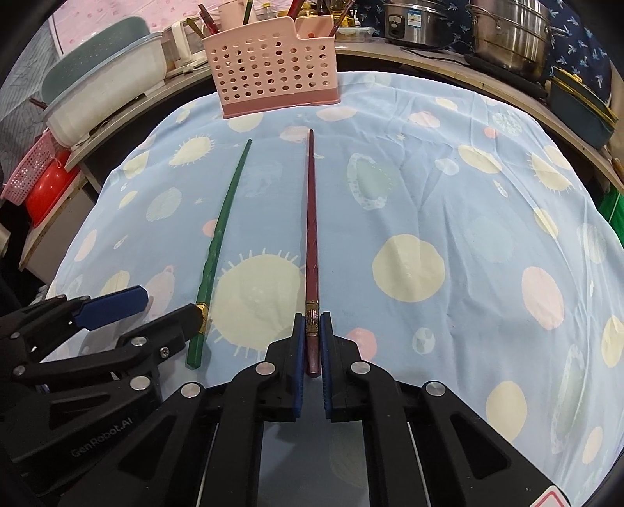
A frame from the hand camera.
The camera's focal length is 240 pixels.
What's the 3D distance pixel (165, 151) to pixel (428, 376)?
a. 38.8 centimeters
b. 19.6 centimeters
a.
Where along the depth axis is pixel (233, 347), counting from the camera?
a. 12.5 centimeters
b. 8.9 centimeters
c. 17.5 centimeters
d. 24.6 centimeters
a.
Tell me the distance from the camera to pixel (428, 376).
a. 5.7 centimeters
b. 18.6 centimeters
c. 33.6 centimeters
d. 10.3 centimeters
d.
closer one? pixel (167, 133) / pixel (165, 151)
a. pixel (165, 151)
b. pixel (167, 133)
a.
